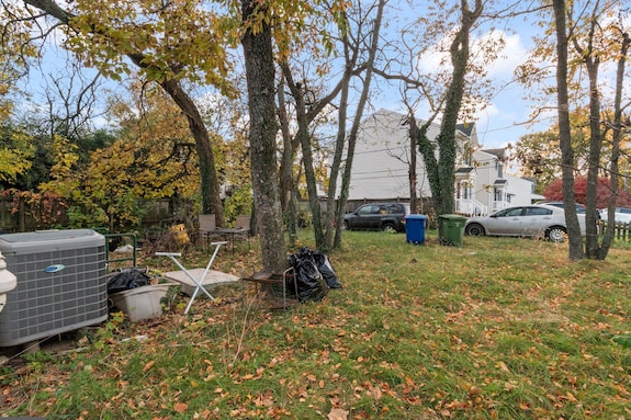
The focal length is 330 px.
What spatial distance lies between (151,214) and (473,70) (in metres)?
10.9

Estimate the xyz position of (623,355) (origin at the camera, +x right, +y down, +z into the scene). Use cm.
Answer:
(262, 124, 274)

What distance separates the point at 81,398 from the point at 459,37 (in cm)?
1131

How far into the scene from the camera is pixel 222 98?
11.9 m

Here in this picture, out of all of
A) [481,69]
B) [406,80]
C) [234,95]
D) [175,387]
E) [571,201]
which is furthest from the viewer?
[481,69]

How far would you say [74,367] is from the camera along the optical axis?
2.78 metres

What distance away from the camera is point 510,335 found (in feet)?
10.6

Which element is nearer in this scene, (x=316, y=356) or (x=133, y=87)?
(x=316, y=356)

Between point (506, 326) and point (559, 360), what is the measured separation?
2.47 feet

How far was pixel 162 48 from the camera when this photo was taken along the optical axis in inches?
184

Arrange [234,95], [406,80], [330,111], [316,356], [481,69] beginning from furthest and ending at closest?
[330,111]
[481,69]
[406,80]
[234,95]
[316,356]

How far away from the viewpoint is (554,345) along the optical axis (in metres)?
3.00

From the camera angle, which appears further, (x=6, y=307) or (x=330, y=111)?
(x=330, y=111)

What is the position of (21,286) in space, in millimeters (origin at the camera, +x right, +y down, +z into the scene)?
(-2421, 633, 2747)

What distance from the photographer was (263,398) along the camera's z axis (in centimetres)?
232

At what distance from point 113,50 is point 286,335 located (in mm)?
4059

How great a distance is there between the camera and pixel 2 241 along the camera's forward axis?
279 centimetres

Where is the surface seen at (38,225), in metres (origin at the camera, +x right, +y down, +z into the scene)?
(-6.66, 0.37, 8.02)

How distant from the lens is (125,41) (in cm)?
429

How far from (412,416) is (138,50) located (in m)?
5.35

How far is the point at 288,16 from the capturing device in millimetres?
4151

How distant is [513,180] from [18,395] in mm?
36355
